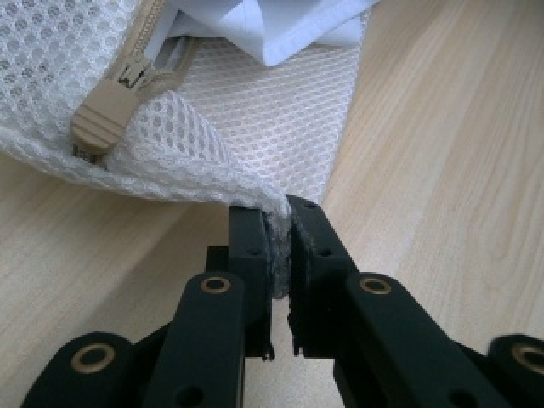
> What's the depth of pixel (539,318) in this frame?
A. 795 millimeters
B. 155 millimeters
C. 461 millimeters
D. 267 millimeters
B.
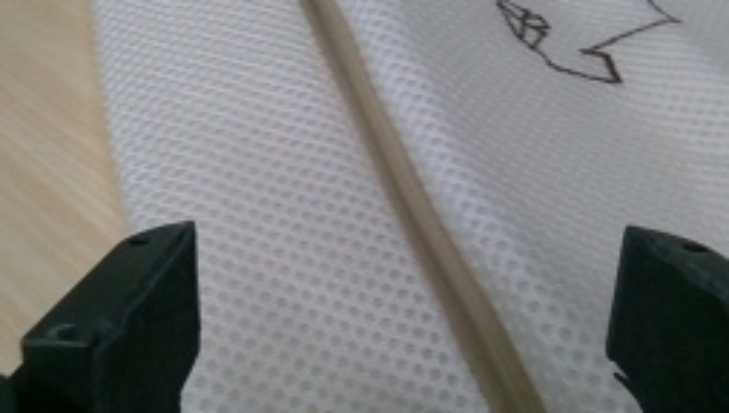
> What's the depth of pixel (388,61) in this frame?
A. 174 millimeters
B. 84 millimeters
A.
